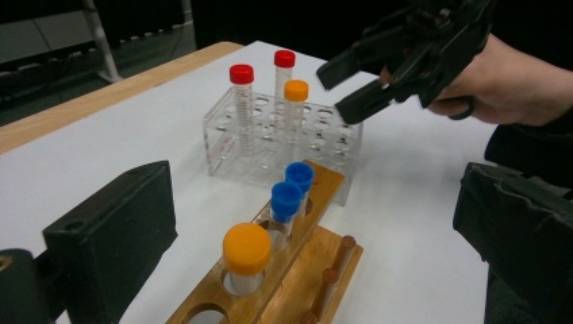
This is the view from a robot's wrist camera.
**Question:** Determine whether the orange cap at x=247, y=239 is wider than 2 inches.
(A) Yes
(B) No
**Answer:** B

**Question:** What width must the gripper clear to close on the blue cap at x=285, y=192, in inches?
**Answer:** 0.6 inches

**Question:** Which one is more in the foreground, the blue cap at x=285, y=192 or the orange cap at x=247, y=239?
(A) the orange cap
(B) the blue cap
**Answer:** A

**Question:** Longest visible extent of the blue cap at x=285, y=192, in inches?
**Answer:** 0.8 inches

